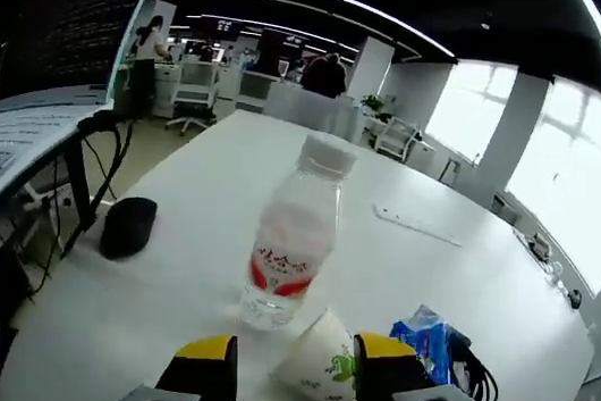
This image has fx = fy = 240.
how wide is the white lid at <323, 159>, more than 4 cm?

nope

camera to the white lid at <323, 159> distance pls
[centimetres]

~12.3 cm

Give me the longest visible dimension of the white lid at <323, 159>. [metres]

~0.029 m

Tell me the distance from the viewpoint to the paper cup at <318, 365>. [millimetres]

~142 mm

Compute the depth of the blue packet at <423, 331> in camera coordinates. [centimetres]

~21.7 cm

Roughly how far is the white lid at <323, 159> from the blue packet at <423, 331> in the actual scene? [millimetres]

~212 mm

